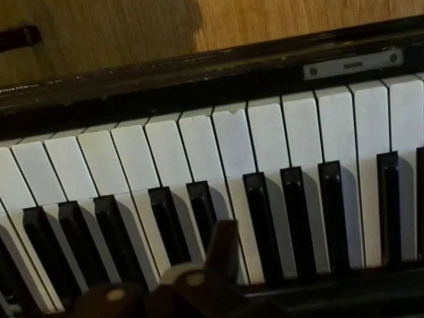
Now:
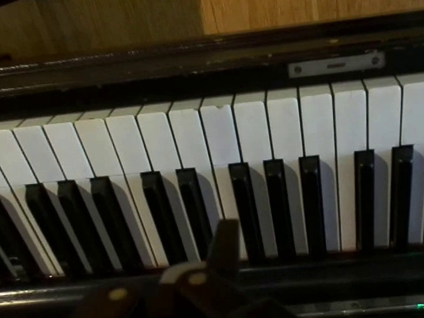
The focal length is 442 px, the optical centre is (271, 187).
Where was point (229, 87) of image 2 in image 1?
[240, 95]
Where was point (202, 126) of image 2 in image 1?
[214, 133]
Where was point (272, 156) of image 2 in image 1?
[289, 163]
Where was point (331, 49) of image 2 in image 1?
[346, 48]
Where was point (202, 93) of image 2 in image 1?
[212, 102]
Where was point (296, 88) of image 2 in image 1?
[312, 91]
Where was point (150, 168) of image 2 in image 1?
[159, 183]
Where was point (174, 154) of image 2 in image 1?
[184, 166]
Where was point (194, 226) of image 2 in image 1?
[206, 246]
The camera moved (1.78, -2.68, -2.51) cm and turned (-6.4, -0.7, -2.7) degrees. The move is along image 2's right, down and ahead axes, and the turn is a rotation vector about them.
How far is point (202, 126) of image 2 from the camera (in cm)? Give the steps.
Same point in image 1: (214, 133)
Lens distortion: small
Corrected for the turn = (214, 133) rotated by (6.4, 0.7, 2.7) degrees = (222, 80)
Parallax in y = 80 - 126 = -46 px
Pixels from centre = 80 - 187 = -107 px
Depth = (focal length × move down - pixels from centre × move ahead) / parallax = (442 × (-2.68) - (-107) × (-2.51)) / (-46) = (-1184.56 - 268.57) / (-46) = -1453.13 / (-46) = 31.6 cm
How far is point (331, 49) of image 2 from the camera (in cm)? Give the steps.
Same point in image 1: (346, 48)
Lens distortion: small
Corrected for the turn = (346, 48) rotated by (6.4, 0.7, 2.7) degrees = (363, -5)
Parallax in y = -5 - 49 = -54 px
Pixels from centre = -5 - 187 = -192 px
Depth = (focal length × move down - pixels from centre × move ahead) / parallax = (442 × (-2.68) - (-192) × (-2.51)) / (-54) = (-1184.56 - 481.92) / (-54) = -1666.48 / (-54) = 30.9 cm
